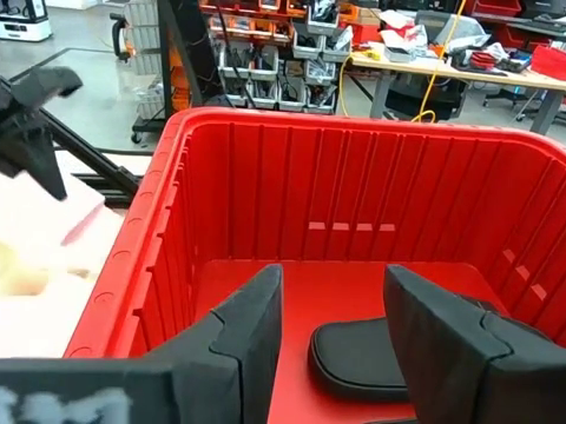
The distance between the lens and pixel (199, 263) is 0.45 meters.
Pixel (362, 326) lies at a distance from pixel (485, 304) of about 0.16 meters.
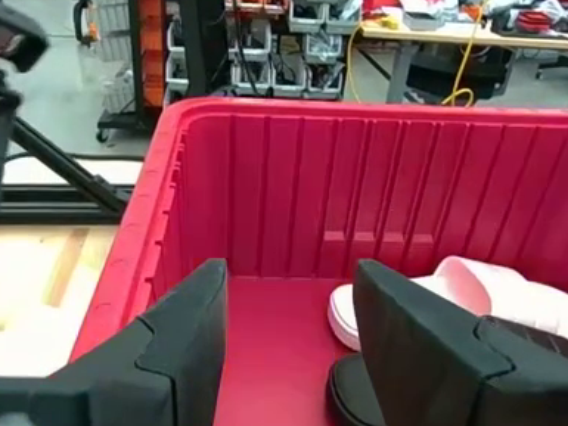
The distance between the lens and pixel (431, 367) is 0.07 meters.
Pixel (179, 302) lies at a distance from pixel (284, 16) of about 2.13 meters.
